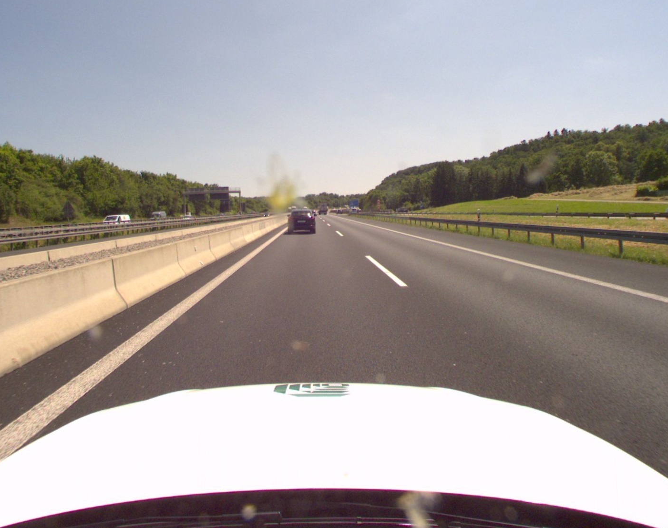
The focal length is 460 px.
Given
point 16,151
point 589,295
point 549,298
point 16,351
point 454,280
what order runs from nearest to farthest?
1. point 16,351
2. point 549,298
3. point 589,295
4. point 454,280
5. point 16,151

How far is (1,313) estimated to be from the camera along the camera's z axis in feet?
14.8

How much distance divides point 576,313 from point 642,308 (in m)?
1.17

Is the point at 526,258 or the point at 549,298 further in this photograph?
the point at 526,258

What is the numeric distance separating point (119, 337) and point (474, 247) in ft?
46.7

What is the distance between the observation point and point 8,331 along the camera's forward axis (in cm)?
462

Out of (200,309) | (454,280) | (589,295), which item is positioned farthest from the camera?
(454,280)

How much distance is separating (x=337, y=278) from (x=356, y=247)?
324 inches

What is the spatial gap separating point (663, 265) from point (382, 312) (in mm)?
8893

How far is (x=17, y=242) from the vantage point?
91.5 feet

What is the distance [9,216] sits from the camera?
59.5 metres

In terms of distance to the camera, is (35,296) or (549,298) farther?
(549,298)

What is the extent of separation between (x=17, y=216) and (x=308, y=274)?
6716cm

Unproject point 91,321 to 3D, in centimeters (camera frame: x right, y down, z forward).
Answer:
(-323, 74, 606)

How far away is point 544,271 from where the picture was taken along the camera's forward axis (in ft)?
36.5

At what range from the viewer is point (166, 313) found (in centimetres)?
689

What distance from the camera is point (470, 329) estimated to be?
5.98 m

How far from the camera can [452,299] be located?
25.9ft

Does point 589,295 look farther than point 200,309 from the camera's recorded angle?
Yes

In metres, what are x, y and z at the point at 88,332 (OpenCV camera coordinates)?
(-3.15, 0.85, 5.86)

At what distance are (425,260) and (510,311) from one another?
22.3 feet

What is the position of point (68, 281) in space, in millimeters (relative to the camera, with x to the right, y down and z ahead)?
(-3461, 217, 5859)

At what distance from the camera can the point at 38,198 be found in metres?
66.7
